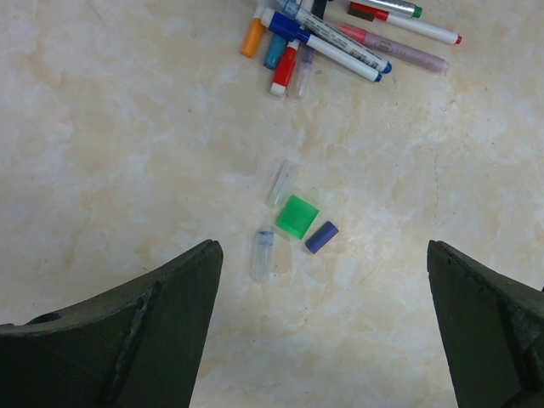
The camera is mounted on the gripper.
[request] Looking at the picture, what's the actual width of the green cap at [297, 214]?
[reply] 1.0 inches.
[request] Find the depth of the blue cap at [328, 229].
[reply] 12.5 inches.
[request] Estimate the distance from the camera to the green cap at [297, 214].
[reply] 12.2 inches.
